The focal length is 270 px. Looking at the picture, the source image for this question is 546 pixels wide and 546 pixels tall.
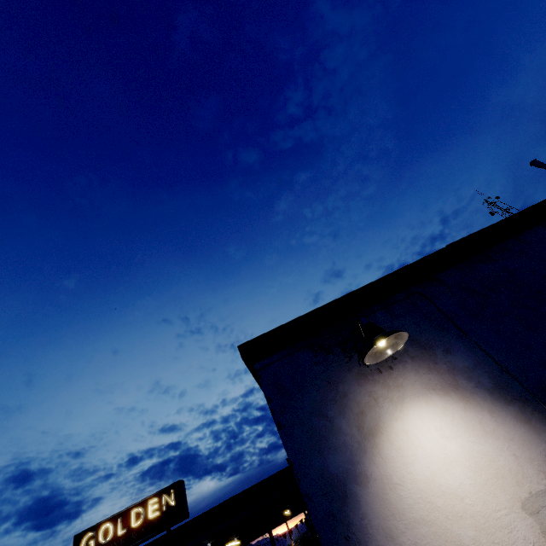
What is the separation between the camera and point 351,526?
2105 mm

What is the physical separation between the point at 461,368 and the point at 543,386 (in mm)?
632

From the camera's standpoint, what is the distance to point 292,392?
2.85 m

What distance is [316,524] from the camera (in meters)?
2.15

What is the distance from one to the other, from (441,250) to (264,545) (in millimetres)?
25765

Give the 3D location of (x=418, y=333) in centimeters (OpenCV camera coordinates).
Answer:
(160, 66, 301)

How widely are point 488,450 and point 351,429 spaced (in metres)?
1.08

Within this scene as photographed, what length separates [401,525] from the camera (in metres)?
2.06

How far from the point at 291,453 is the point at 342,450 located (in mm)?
462

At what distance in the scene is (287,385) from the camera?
291 centimetres

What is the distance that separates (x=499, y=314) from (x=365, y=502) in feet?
7.71

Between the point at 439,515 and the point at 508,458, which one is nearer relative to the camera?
the point at 439,515

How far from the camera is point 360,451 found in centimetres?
241

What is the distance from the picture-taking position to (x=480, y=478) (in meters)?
2.15

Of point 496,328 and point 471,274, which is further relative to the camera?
point 471,274

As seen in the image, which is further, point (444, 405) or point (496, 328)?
point (496, 328)

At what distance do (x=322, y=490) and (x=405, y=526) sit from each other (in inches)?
24.8

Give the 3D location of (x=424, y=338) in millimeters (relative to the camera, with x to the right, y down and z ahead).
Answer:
(1641, 707, 2959)

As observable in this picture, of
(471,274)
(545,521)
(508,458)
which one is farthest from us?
(471,274)

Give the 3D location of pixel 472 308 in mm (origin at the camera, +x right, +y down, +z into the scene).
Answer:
(2246, 399, 3078)

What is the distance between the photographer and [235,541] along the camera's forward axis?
16.9m

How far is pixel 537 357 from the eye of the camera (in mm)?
2629

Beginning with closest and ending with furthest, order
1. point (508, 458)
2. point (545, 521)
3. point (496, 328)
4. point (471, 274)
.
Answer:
point (545, 521)
point (508, 458)
point (496, 328)
point (471, 274)
